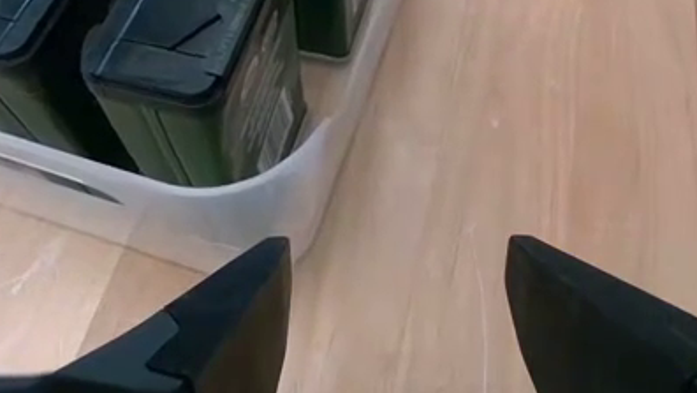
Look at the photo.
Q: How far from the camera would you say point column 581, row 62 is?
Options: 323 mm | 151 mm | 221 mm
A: 221 mm
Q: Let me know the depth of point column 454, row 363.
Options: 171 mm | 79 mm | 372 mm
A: 171 mm
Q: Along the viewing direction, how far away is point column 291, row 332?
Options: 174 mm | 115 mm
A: 174 mm
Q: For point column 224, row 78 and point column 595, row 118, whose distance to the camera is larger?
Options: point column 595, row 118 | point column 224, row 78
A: point column 595, row 118
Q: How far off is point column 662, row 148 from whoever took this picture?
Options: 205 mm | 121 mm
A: 205 mm
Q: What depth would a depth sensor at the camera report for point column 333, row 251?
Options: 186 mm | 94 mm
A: 186 mm
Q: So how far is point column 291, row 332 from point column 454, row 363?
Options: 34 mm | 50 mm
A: 50 mm
